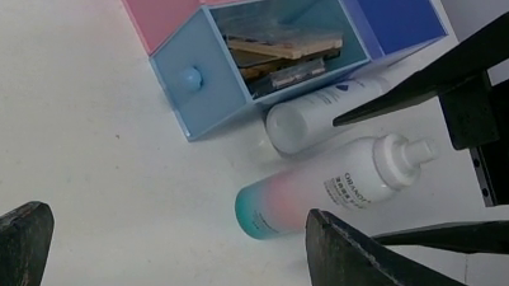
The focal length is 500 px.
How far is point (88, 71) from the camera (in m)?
0.355
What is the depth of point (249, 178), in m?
0.409
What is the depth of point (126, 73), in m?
0.373
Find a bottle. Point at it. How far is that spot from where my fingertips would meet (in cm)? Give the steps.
Where the fingertips would meet: at (175, 218), depth ≈ 14.9 cm
Bottle: at (352, 177), depth ≈ 30.3 cm
Forward = object depth - fingertip depth = 30.3 - 14.9 = 15.4 cm
Right of the fingertips ≈ 10.1 cm
Down from the fingertips ≈ -0.8 cm
Straight-line distance = sqrt(forward^2 + right^2 + down^2) = sqrt(15.4^2 + 10.1^2 + (-0.8)^2) = 18.4 cm
